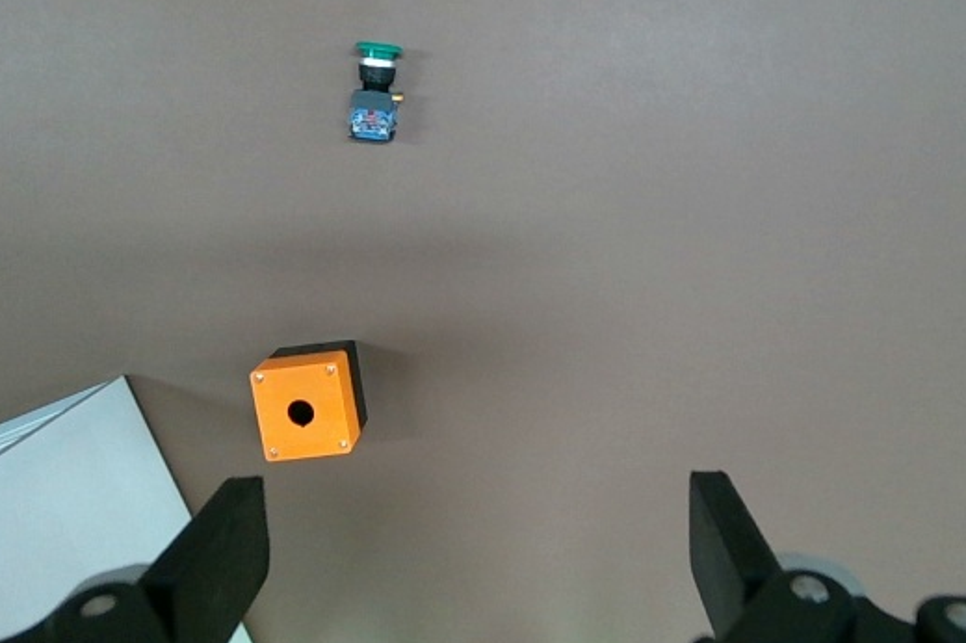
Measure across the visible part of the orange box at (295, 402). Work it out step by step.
Actual size ≈ 8.7 cm
Endpoints: (255, 407), (362, 395)
Size in the image = sqrt((362 - 255)^2 + (407 - 395)^2) = 108 px
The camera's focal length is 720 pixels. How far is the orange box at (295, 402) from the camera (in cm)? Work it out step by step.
Distance = focal length * actual size / size in the image = 720 * 8.7 / 108 = 58.0 cm
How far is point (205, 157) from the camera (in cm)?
61.4
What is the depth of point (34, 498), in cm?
49.1
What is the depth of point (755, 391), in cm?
64.3
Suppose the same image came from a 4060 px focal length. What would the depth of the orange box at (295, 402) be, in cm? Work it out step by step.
Distance = focal length * actual size / size in the image = 4060 * 8.7 / 108 = 327.1 cm
